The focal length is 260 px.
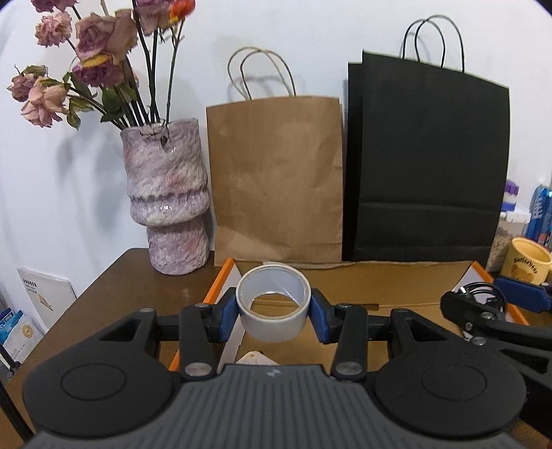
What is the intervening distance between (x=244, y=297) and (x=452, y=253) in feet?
1.171

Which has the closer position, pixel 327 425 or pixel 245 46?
pixel 327 425

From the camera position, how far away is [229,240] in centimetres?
42.6

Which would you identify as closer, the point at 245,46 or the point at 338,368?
the point at 338,368

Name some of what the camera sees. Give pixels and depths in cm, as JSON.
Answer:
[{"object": "brown table", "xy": [114, 294], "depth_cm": 35.5}, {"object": "white tape roll", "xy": [273, 305], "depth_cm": 33.3}]

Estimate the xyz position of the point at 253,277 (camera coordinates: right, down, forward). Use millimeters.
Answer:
(-13, 29, 155)

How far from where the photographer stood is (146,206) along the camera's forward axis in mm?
344

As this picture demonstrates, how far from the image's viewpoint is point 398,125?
0.930 feet

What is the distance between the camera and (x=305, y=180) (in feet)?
1.202

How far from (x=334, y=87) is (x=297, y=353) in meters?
0.392

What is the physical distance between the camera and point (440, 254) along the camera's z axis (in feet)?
1.119

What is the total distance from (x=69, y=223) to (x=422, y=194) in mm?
795

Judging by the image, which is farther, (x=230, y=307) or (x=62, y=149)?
(x=62, y=149)

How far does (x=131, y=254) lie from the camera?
47.6 centimetres

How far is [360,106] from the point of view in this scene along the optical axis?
0.296 metres

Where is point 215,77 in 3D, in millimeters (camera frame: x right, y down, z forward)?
(-101, -263, 378)

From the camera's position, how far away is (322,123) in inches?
13.51

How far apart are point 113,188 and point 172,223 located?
25.5 centimetres
